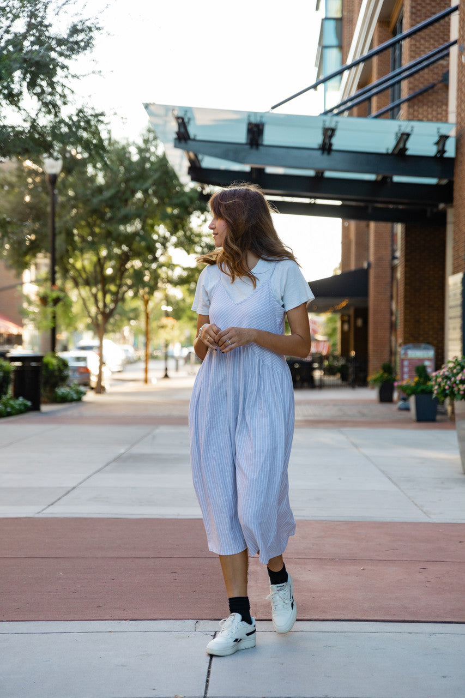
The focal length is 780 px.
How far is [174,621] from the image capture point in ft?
11.5

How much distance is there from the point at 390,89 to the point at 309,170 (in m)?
8.27

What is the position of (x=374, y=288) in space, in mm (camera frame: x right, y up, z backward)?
(4275, 1833, -23469)

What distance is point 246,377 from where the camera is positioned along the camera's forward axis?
10.6 feet

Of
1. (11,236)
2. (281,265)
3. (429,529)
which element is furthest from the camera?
(11,236)

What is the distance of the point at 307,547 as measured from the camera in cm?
495

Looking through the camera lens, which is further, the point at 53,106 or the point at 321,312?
the point at 321,312

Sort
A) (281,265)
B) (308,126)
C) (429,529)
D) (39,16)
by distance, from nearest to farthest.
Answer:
1. (281,265)
2. (429,529)
3. (39,16)
4. (308,126)

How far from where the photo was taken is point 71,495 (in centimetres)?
654

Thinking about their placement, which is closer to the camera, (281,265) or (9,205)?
(281,265)

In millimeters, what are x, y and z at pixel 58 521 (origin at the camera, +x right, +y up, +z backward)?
(-1243, -1233, -5562)

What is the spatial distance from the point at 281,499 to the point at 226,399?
48 centimetres

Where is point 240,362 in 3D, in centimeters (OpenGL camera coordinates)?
(3, -6, -323)

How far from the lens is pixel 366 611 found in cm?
367

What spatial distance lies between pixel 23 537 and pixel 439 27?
48.3ft

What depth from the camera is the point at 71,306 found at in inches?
760

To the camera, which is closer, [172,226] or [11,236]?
[11,236]

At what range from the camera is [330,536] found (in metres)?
5.23

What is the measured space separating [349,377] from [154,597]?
79.7ft

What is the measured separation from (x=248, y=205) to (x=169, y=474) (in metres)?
4.90

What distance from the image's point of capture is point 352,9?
26.8m

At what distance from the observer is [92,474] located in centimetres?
768

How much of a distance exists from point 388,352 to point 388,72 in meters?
8.06
